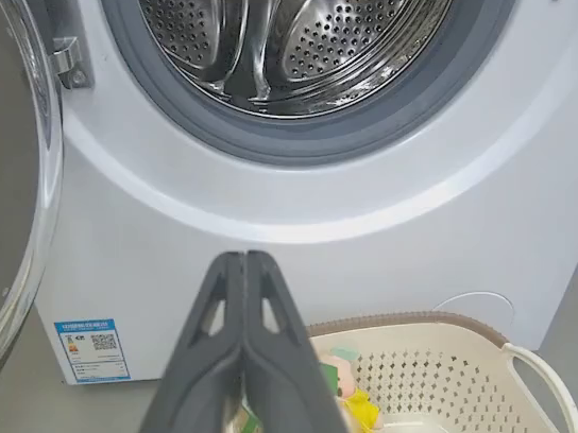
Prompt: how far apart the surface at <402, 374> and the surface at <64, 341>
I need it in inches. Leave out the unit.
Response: 15.5

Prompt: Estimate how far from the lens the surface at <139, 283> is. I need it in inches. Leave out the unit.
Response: 21.4

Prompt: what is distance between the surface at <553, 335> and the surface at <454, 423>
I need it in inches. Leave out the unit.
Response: 9.5

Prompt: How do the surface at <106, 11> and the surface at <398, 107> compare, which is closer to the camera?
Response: surface at <106, 11>

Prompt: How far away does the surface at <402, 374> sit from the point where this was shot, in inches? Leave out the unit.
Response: 23.5

